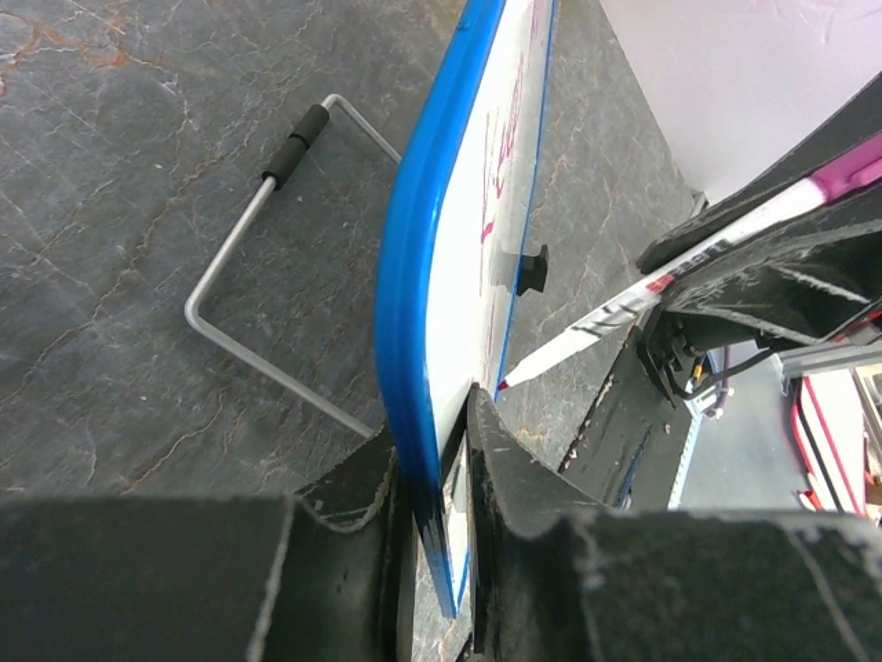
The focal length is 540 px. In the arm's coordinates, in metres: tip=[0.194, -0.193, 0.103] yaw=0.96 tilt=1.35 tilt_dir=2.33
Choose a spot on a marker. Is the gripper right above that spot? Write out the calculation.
Marker: pixel (856, 168)
Where the gripper would land: (281, 452)
Gap right in the image: about 0.093 m
Gap up in the image: about 0.074 m
Image right, in the arm's axes = (cos(yaw), sin(yaw)) = (cos(0.96), sin(0.96)) = (0.574, 0.819)
Image up, in the arm's axes = (-sin(yaw), cos(yaw)) = (-0.819, 0.574)
Move = gap right * image right + gap up * image up = 0.093 * (0.574, 0.819) + 0.074 * (-0.819, 0.574) = (-0.007, 0.119) m
Target = tip + move = (0.194, -0.193) + (-0.007, 0.119) = (0.187, -0.074) m
Distance to move = sqrt((-0.007)^2 + 0.119^2) = 0.119 m
Lined up (within 0.02 m)? 0.119 >= 0.02, so no
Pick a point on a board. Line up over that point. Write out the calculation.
Board: pixel (451, 171)
Where the gripper would land: (281, 452)
Gap right in the image: about -0.060 m (measured parallel to the ground, though from here the point appears right of the landing spot)
Gap up in the image: about 0.003 m
Image right, in the arm's axes = (cos(yaw), sin(yaw)) = (cos(0.96), sin(0.96)) = (0.574, 0.819)
Image up, in the arm's axes = (-sin(yaw), cos(yaw)) = (-0.819, 0.574)
Move = gap right * image right + gap up * image up = -0.060 * (0.574, 0.819) + 0.003 * (-0.819, 0.574) = (-0.037, -0.047) m
Target = tip + move = (0.194, -0.193) + (-0.037, -0.047) = (0.157, -0.240) m
Distance to move = sqrt((-0.037)^2 + (-0.047)^2) = 0.060 m
Lined up before the move (within 0.02 m)? 0.060 >= 0.02, so no
